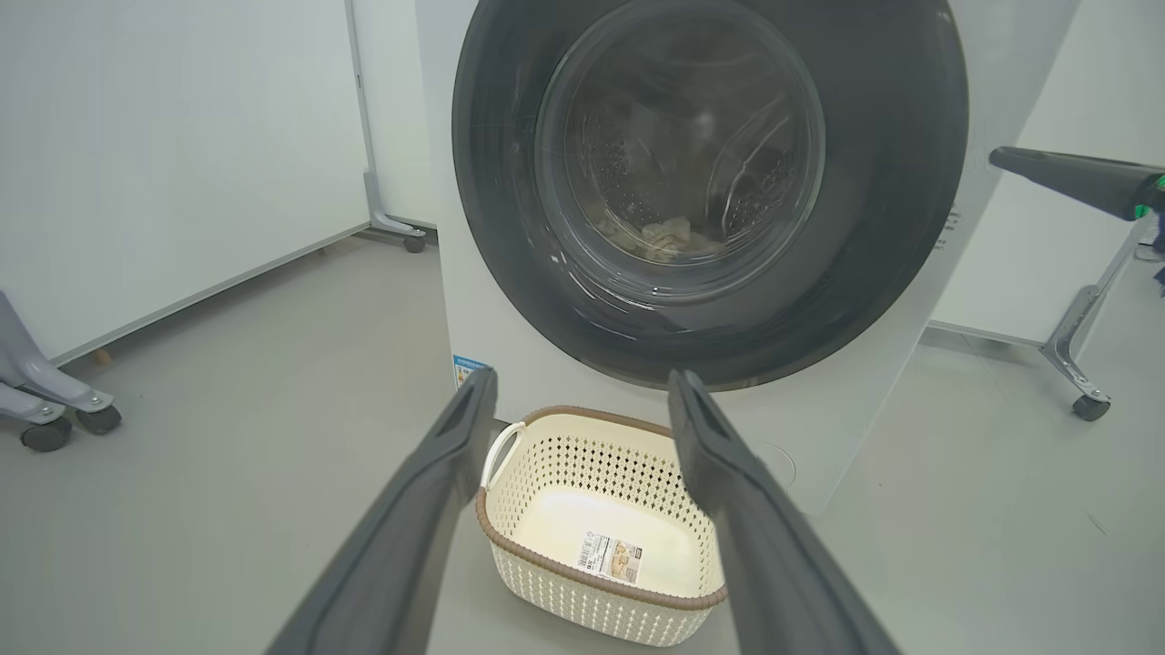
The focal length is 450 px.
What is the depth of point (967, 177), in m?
0.368
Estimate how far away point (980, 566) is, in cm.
58.5
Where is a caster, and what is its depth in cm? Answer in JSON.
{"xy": [98, 421], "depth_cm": 69.4}
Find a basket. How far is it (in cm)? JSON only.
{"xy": [596, 526], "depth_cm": 60.9}
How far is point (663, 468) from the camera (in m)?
0.601
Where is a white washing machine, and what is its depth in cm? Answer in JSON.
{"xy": [710, 156], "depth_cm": 48.0}
